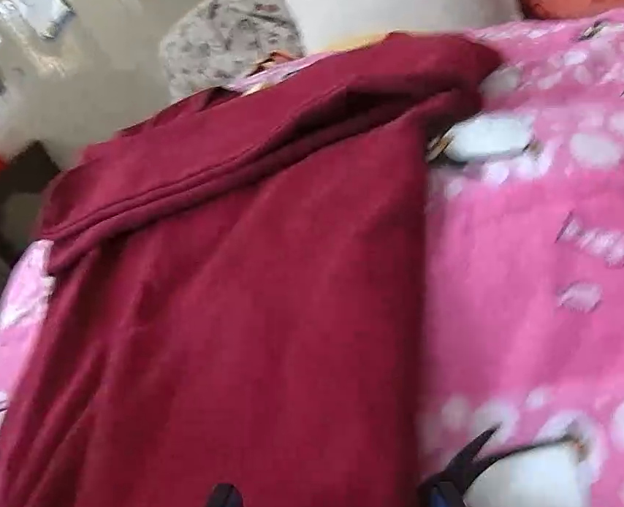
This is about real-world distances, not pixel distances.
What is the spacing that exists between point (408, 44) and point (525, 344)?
0.21m

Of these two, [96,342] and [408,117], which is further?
[96,342]

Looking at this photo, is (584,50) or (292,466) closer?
(292,466)

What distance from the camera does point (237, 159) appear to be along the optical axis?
0.26m

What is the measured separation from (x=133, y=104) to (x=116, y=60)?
0.594 ft

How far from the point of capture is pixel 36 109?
5.086 feet

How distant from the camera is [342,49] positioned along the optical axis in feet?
2.25

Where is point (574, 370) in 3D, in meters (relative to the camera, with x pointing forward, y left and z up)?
(0.100, -0.068, -0.027)

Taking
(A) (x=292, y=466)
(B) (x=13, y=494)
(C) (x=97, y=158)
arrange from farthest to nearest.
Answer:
1. (C) (x=97, y=158)
2. (B) (x=13, y=494)
3. (A) (x=292, y=466)

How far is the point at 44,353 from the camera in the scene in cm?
26.1

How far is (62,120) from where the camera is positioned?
1562mm

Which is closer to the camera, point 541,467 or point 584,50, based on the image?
point 541,467

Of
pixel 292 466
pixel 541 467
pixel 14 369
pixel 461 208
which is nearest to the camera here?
pixel 541 467

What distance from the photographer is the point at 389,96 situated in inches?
8.33

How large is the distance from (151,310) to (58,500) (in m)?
0.11

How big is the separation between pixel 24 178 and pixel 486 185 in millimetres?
1928

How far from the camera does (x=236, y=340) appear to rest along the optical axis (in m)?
0.18

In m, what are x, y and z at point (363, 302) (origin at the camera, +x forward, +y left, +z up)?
(0.144, -0.016, -0.016)

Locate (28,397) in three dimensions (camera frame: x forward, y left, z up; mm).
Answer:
(239, 185, -80)

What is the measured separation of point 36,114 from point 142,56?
0.62 m

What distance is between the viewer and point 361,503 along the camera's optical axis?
0.331ft

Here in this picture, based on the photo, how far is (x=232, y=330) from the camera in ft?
0.60
